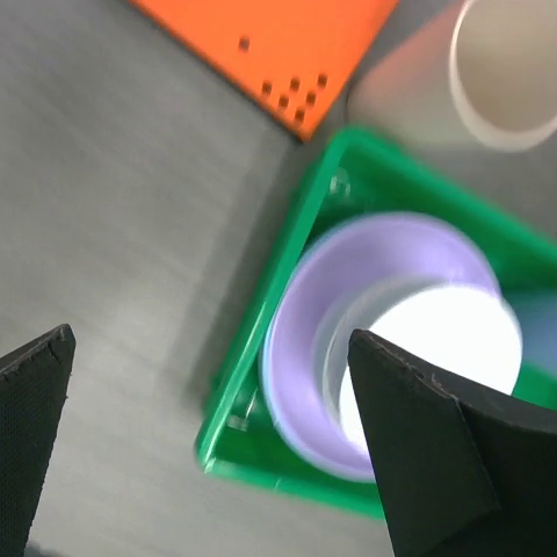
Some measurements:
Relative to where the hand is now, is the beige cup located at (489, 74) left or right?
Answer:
right
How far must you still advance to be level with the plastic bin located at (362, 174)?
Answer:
approximately 0.189m
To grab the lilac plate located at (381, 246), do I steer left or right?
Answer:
right
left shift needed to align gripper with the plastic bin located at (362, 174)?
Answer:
no
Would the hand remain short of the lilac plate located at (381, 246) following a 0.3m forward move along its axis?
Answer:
no
